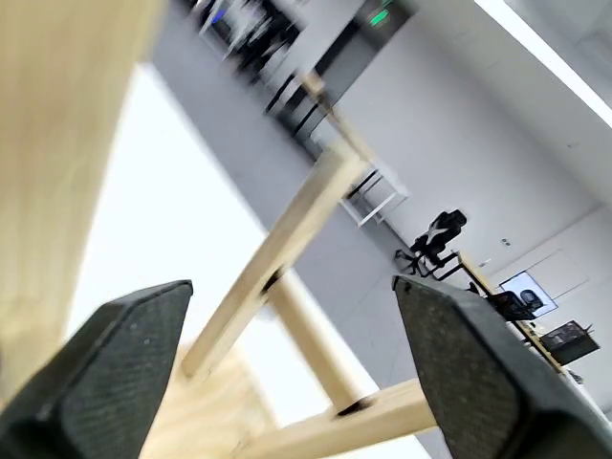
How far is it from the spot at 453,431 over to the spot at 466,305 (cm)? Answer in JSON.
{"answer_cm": 3.1}

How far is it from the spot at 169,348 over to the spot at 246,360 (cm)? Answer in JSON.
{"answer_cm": 24.0}

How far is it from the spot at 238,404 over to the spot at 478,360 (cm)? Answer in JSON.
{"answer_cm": 25.9}

